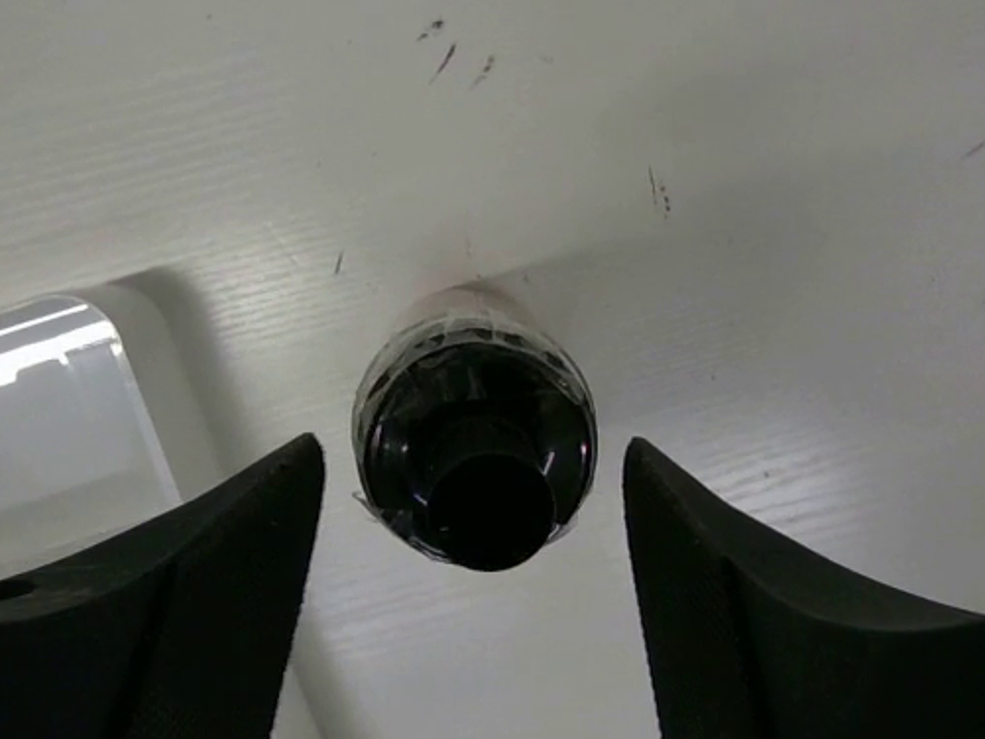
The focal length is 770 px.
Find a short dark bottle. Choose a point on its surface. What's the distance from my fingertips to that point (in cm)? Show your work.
Where the fingertips would meet: at (470, 453), depth: about 14.9 cm
Short dark bottle: at (472, 413), depth: about 16.7 cm
Ahead = object depth - fingertip depth = 16.7 - 14.9 = 1.8 cm
Right of the fingertips: about 0.0 cm
Down from the fingertips: about -0.6 cm
Total distance = sqrt(ahead^2 + right^2 + down^2) = sqrt(1.8^2 + 0.0^2 + (-0.6)^2) = 1.9 cm
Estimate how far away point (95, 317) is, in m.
0.273
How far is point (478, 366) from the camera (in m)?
0.175
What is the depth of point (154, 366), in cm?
26.1
